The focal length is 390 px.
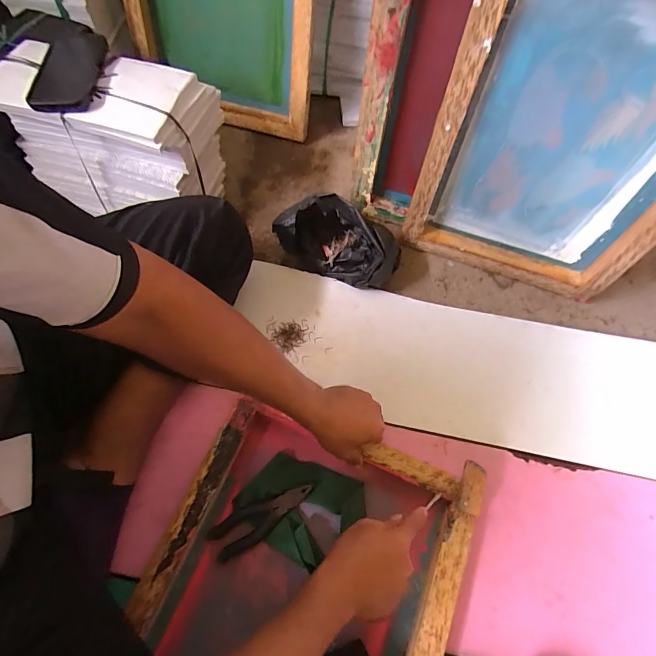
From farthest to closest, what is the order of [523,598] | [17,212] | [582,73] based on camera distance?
[523,598] → [582,73] → [17,212]

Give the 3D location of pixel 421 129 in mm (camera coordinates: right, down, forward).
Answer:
(168, -358, 702)

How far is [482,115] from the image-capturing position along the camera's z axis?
21.23 inches

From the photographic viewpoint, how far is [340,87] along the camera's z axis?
0.875 metres

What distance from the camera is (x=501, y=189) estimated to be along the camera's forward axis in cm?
62.2

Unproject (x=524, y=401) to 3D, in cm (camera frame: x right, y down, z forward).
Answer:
(31.7, 11.9, 62.0)

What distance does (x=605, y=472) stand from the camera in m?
0.584

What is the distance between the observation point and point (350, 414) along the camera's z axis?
50.6cm

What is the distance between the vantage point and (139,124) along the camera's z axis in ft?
1.866

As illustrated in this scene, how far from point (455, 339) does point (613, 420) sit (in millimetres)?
272

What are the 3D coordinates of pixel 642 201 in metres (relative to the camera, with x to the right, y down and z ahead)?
(0.456, -0.184, 0.561)

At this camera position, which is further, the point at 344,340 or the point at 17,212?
the point at 344,340

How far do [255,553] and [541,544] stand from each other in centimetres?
40.6

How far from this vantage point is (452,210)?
0.689 meters

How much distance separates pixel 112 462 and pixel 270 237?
458 mm

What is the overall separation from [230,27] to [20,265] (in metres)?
0.794

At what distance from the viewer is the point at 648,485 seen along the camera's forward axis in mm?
576

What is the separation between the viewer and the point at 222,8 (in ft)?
2.523

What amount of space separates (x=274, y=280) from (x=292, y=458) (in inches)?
12.10

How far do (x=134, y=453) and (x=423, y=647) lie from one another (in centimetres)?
43.4

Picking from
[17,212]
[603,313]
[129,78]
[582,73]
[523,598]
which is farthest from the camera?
[603,313]

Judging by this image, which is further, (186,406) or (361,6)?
(361,6)

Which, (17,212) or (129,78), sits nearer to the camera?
(17,212)
